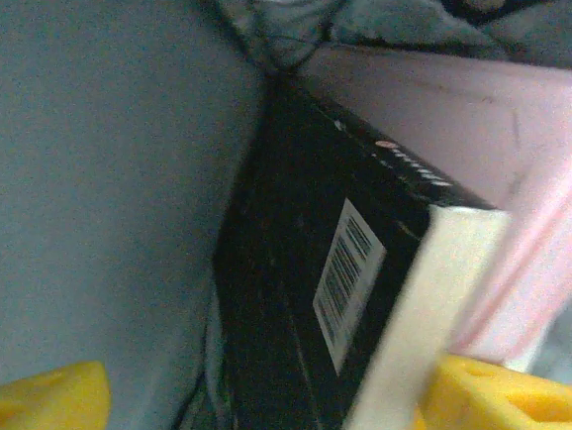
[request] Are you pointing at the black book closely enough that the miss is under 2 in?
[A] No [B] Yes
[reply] [B] Yes
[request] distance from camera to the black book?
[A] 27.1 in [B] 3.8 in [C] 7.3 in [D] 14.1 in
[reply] [B] 3.8 in
